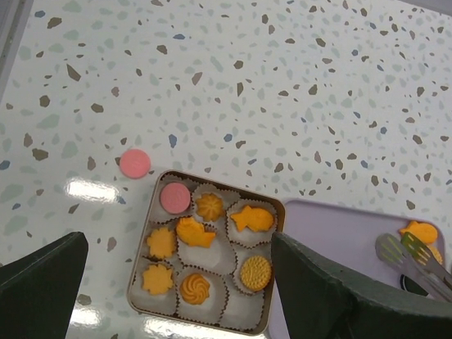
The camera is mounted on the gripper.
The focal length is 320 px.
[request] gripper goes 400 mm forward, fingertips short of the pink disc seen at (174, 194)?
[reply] No.
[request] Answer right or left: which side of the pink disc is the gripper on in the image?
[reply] right
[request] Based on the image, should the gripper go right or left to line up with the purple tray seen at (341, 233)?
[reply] right
